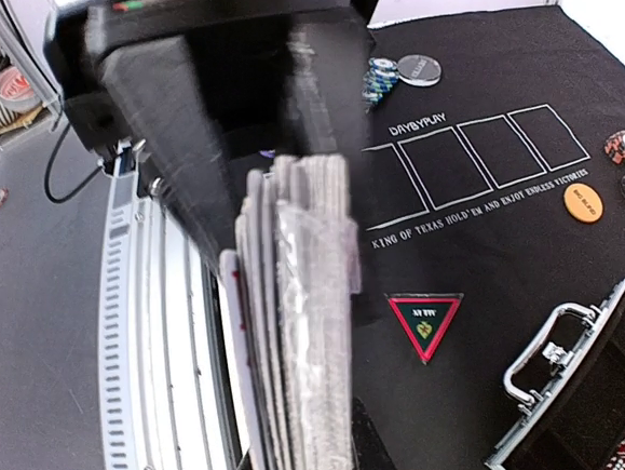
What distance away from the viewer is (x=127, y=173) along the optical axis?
0.438m

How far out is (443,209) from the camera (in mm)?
345

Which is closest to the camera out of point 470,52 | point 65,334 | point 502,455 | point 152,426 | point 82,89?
point 82,89

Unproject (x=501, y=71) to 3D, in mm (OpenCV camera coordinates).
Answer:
(266, -227, 434)

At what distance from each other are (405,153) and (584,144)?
0.237 meters

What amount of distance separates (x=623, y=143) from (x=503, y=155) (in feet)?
0.552

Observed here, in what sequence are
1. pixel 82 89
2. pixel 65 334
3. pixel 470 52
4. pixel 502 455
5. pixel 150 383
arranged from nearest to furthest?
1. pixel 82 89
2. pixel 502 455
3. pixel 150 383
4. pixel 65 334
5. pixel 470 52

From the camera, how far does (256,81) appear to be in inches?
4.05

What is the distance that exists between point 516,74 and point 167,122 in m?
0.519

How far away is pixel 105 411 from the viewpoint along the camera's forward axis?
291 millimetres

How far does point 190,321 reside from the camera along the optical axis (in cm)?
32.8

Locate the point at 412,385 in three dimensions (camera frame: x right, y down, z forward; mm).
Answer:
(81, 121, 272)

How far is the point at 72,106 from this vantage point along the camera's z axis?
0.096 meters

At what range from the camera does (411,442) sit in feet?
0.820

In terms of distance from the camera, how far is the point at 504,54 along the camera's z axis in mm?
452

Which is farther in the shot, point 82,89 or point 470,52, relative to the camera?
point 470,52

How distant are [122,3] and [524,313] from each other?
13.41 inches

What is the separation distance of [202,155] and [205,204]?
1.1 centimetres

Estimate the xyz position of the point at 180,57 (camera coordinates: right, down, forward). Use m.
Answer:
(-0.030, -0.040, 0.074)

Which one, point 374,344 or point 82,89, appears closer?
point 82,89

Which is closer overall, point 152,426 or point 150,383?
point 152,426

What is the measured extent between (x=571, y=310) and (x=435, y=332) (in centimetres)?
12.8

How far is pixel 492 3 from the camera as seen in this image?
567 millimetres
